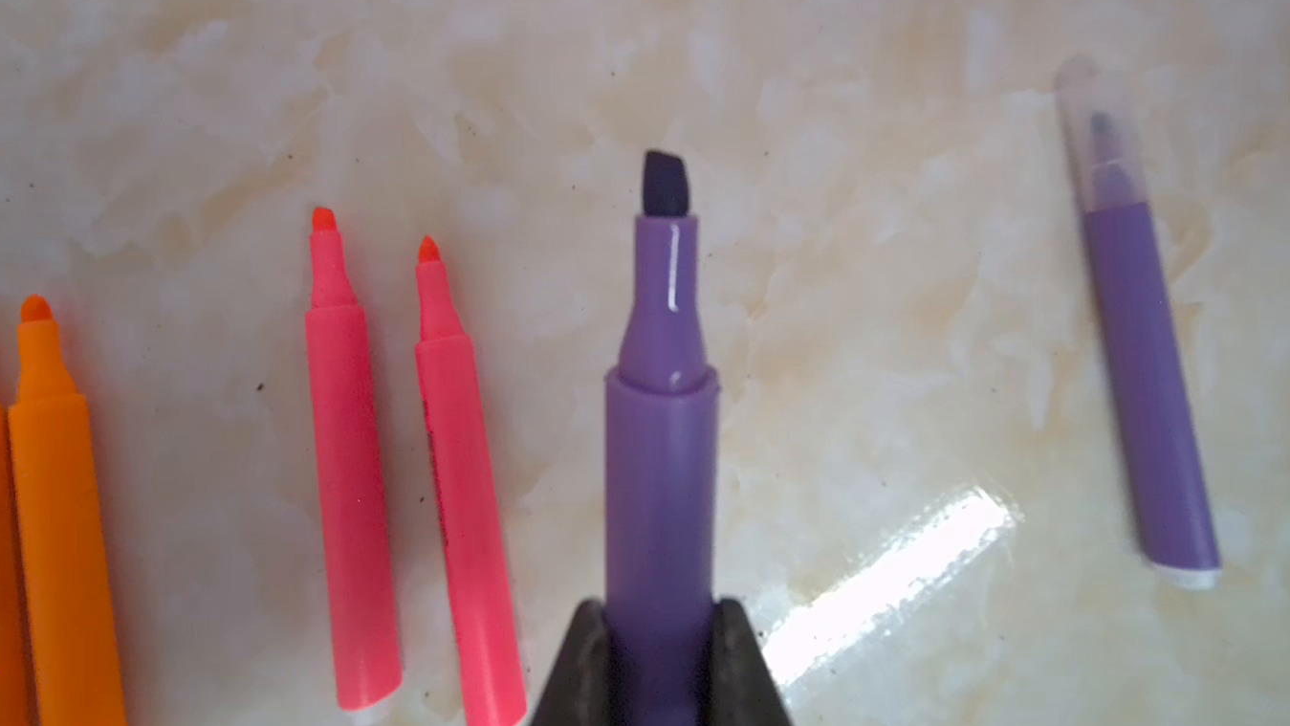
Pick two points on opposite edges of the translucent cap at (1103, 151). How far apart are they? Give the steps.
Real span ≈ 4.5 cm
Edges: (1086, 57), (1114, 206)
Span in the image = sqrt((1114 - 1086)^2 + (206 - 57)^2) = 152 px
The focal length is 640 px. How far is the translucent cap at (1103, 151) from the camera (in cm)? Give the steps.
Distance from the camera = focal length * real span / span in the image = 640 * 4.5 / 152 = 18.9 cm
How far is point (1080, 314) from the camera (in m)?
0.188
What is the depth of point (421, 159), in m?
0.185
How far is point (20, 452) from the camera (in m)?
0.161
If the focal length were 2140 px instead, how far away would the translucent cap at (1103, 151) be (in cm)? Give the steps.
Distance from the camera = focal length * real span / span in the image = 2140 * 4.5 / 152 = 63.4 cm
